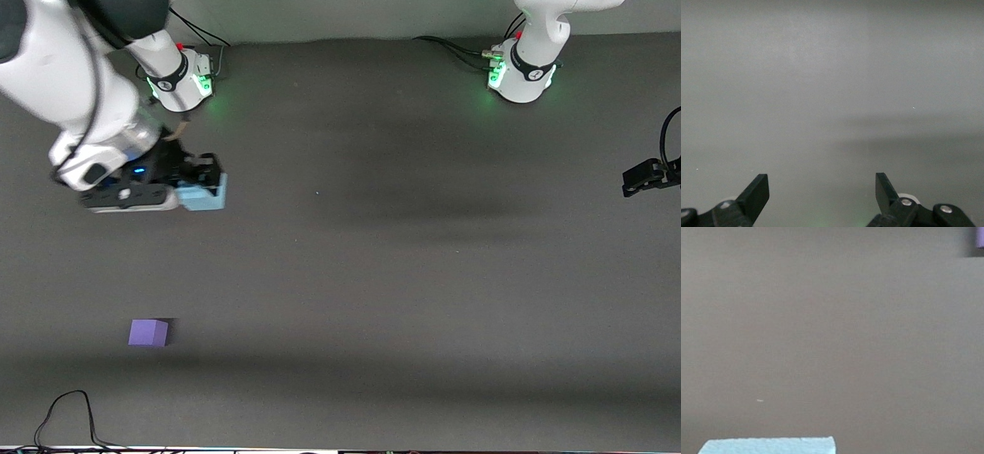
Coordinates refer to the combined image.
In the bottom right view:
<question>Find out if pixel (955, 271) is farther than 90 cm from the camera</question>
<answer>nope</answer>
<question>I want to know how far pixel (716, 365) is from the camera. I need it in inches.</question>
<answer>roughly 23 in</answer>
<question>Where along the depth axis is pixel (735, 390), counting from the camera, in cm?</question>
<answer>roughly 59 cm</answer>
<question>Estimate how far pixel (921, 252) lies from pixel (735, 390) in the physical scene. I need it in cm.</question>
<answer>roughly 35 cm</answer>
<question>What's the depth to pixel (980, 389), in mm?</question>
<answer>roughly 591 mm</answer>
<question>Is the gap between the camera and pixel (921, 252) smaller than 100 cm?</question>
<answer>yep</answer>
